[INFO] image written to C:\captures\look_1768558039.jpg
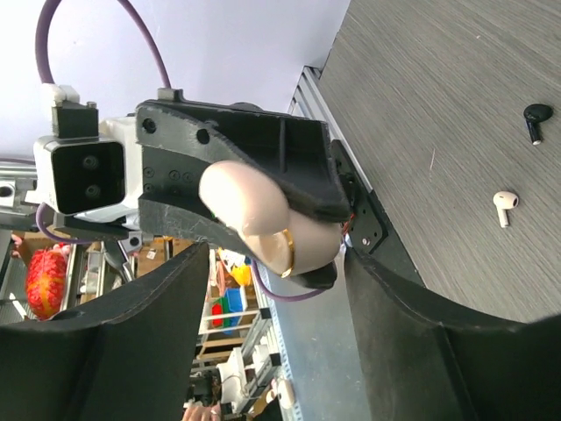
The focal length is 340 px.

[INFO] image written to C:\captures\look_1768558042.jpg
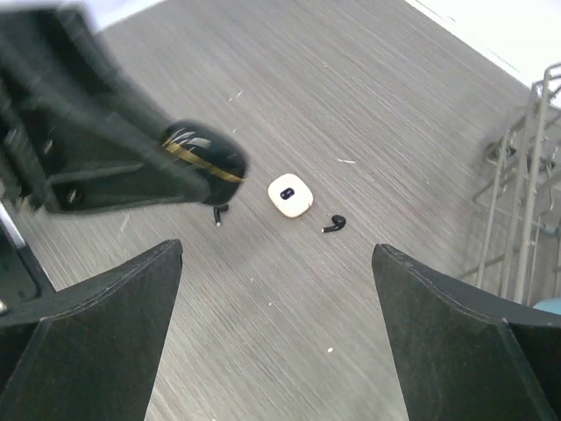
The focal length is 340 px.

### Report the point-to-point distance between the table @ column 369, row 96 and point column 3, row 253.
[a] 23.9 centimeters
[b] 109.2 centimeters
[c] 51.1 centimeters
[c]

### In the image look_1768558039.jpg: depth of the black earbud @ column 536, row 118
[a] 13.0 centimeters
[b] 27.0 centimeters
[b]

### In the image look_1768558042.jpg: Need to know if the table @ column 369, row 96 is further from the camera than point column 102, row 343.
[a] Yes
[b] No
[a]

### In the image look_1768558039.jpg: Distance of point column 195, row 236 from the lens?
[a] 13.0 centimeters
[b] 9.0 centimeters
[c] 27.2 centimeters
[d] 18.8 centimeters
[d]

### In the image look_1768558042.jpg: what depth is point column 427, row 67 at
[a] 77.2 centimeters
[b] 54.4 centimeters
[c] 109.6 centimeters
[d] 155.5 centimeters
[b]

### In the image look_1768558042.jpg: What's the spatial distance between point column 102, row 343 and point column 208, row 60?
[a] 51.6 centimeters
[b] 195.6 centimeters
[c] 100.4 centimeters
[a]

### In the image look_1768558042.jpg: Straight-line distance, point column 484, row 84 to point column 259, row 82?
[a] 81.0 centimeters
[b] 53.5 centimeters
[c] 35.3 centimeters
[c]

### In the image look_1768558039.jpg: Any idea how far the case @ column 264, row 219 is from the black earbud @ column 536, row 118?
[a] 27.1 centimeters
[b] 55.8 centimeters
[a]

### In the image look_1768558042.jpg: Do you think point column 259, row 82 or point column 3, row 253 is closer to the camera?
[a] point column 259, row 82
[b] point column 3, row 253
[b]

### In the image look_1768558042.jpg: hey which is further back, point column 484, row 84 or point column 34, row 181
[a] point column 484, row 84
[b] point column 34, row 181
[a]

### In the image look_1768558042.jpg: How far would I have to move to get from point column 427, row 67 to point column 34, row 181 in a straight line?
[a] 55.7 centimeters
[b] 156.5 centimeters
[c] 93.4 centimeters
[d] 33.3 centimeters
[a]

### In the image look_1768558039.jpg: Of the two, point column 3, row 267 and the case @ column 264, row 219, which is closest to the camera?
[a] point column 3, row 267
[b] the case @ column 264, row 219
[b]

